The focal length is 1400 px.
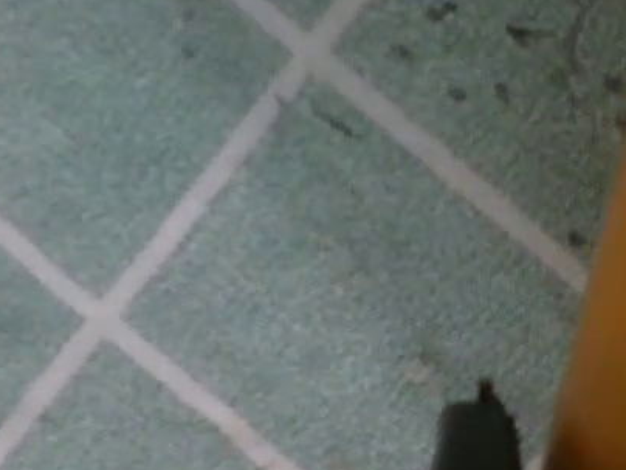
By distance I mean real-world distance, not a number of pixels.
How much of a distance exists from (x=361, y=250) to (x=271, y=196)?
0.038 ft

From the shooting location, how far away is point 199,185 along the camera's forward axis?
15.5 cm

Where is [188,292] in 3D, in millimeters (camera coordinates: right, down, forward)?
(-14, 6, 158)

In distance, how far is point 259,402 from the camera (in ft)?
0.523

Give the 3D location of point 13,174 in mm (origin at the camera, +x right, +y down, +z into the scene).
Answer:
(-34, -7, 160)

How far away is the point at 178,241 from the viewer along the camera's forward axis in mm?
157

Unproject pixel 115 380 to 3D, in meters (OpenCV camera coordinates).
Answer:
(-0.023, 0.017, 0.162)

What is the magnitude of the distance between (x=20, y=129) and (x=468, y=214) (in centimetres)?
5.1

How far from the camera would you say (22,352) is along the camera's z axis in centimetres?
16.4

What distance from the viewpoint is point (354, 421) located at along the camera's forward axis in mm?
157

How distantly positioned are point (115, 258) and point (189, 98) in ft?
0.067

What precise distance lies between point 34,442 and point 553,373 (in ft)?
0.199

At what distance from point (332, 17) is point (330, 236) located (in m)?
0.024

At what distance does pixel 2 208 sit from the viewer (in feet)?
0.528

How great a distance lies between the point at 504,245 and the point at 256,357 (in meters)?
0.031

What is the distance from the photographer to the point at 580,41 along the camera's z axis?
144 mm

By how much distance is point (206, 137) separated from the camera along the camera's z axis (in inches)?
6.07

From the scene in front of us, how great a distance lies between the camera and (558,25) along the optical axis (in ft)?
0.472
